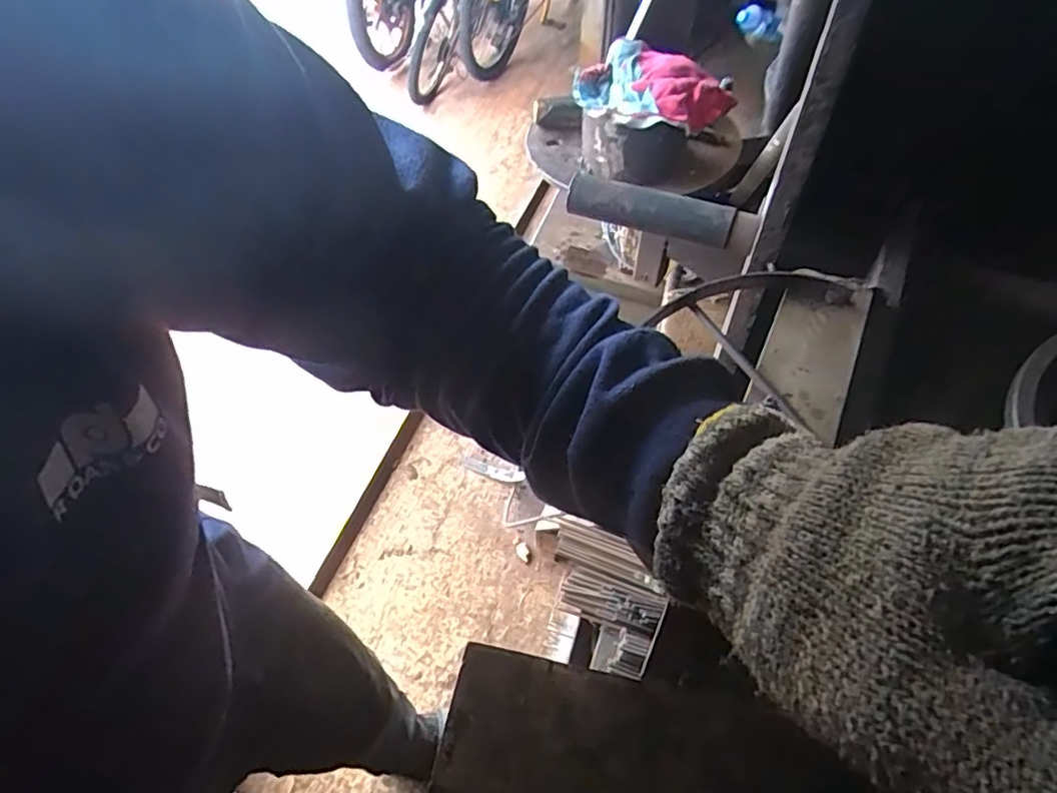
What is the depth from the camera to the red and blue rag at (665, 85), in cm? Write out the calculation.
Edge pixels: (582, 69), (725, 115)
Actual span across the line of sight ≈ 15.2 cm
Span in pixels = sqrt((725 - 582)^2 + (115 - 69)^2) = 150 px
Focal length ≈ 620 px
Depth = focal length * actual span / span in pixels = 620 * 15.2 / 150 = 62.8 cm
